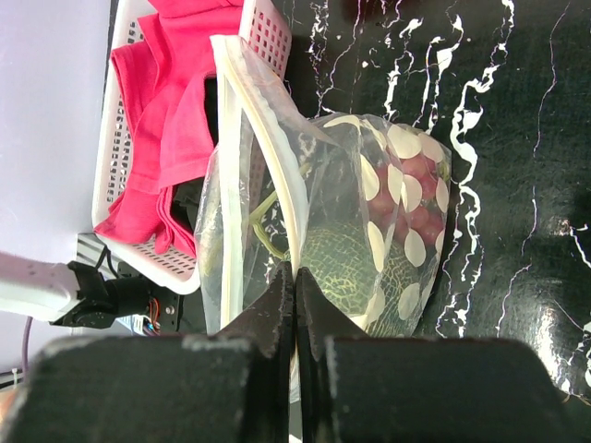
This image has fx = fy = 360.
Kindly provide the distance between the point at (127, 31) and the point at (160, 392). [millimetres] 563 millimetres
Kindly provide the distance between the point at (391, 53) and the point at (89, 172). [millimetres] 707 millimetres
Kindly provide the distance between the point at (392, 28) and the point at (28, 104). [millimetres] 695 millimetres
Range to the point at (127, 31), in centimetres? 47.5 centimetres
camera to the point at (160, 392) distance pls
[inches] 1.2 inches
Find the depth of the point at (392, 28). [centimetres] 34.8 centimetres
